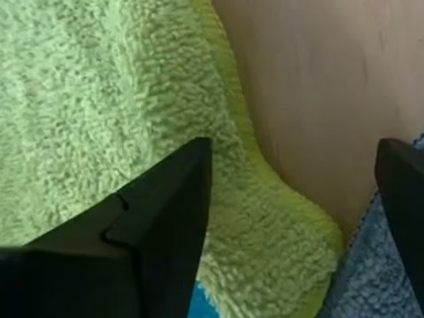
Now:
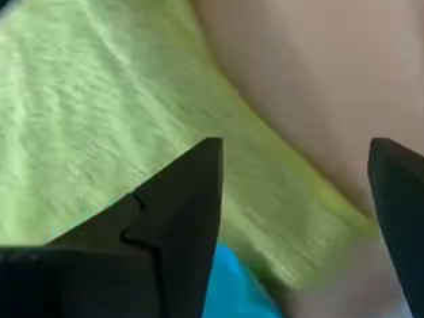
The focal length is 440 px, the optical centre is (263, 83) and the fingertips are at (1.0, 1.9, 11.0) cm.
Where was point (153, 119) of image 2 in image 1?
[134, 107]
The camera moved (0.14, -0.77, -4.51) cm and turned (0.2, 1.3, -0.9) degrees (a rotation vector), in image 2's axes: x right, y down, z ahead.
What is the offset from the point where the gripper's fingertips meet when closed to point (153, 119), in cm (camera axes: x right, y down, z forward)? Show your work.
Match in image 1: (134, 107)
Lens distortion: small
With the camera's turn undone = (134, 107) rotated by (-0.2, -1.3, 0.9) degrees = (123, 107)
Disparity in x = 123 - 153 = -30 px
Pixels from centre = 123 - 263 = -140 px
Depth = (focal length × move right - pixels from centre × move ahead) / disparity = (440 × 0.14 - (-140) × (-4.51)) / (-30) = (61.6 - 631.4) / (-30) = -569.8 / (-30) = 19.0 cm
Right of the camera = (x - centre x) × depth / focal length = (153 - 263) × 19.0 / 440 = -4.8 cm
Down from the camera = (y - centre y) × depth / focal length = (119 - 83) × 19.0 / 440 = 1.6 cm
From the fingertips = (right, down, depth) - fingertips = (-4.8, 1.6, 19.0) - (1.0, 1.9, 11.0) = (-5.8, -0.3, 8.0) cm
Would closing now pinch that exact spot? no
